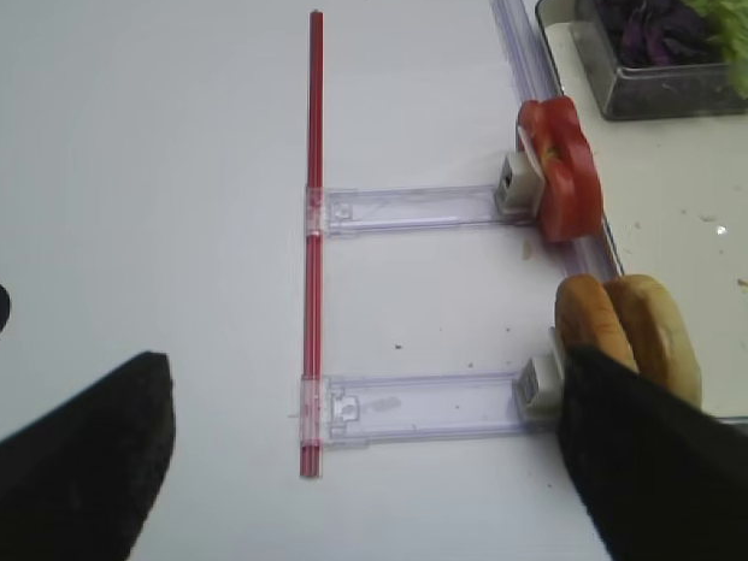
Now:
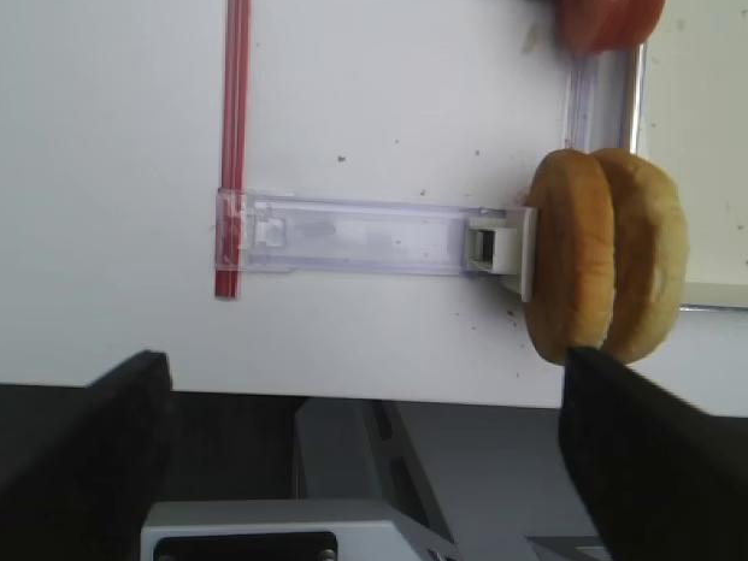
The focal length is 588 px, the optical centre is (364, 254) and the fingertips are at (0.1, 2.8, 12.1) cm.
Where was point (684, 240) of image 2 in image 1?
[671, 302]
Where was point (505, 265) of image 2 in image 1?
[545, 383]
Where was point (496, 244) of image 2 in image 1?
[537, 372]
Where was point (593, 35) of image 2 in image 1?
[559, 223]
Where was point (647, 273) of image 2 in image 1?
[655, 335]
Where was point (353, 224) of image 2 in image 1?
[416, 396]
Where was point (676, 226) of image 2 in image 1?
[660, 293]
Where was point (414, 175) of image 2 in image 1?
[460, 352]
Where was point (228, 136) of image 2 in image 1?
[308, 339]
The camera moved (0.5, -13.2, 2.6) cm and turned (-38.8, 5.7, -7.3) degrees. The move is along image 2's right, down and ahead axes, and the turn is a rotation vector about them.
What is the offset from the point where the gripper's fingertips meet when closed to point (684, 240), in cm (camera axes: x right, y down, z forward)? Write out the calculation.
Match in image 1: (671, 302)
Lens distortion: small
With the camera's turn undone = (671, 302) rotated by (38.8, -5.7, 7.3) degrees = (662, -89)
Disparity in y = -89 − 240 = -329 px
Pixels from centre = -89 − 254 = -343 px
Depth = (focal length × move down − pixels from centre × move ahead) / disparity = (588 × (-13.2) − (-343) × 2.6) / (-329) = (-7761.6 − (-891.8)) / (-329) = -6869.8 / (-329) = 20.9 cm
Right of the camera = (x − centre x) × depth / focal length = (684 − 364) × 20.9 / 588 = 11.4 cm
Down from the camera = (y − centre y) × depth / focal length = (240 − 254) × 20.9 / 588 = -0.5 cm
Offset = (right, down, depth) − fingertips = (11.4, -0.5, 20.9) − (0.1, 2.8, 12.1) = (11.3, -3.3, 8.8) cm
Between the fingers? no
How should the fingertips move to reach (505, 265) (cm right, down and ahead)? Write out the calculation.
Match in image 1: (545, 383)
Lens distortion: small
With the camera's turn undone = (545, 383) rotated by (38.8, -5.7, 7.3) degrees = (501, -14)
Disparity in y = -14 − 265 = -279 px
Pixels from centre = -14 − 254 = -268 px
Depth = (focal length × move down − pixels from centre × move ahead) / disparity = (588 × (-13.2) − (-268) × 2.6) / (-279) = (-7761.6 − (-696.8)) / (-279) = -7064.8 / (-279) = 25.3 cm
Right of the camera = (x − centre x) × depth / focal length = (505 − 364) × 25.3 / 588 = 6.1 cm
Down from the camera = (y − centre y) × depth / focal length = (265 − 254) × 25.3 / 588 = 0.5 cm
Offset = (right, down, depth) − fingertips = (6.1, 0.5, 25.3) − (0.1, 2.8, 12.1) = (6.0, -2.3, 13.2) cm
Between the fingers? no
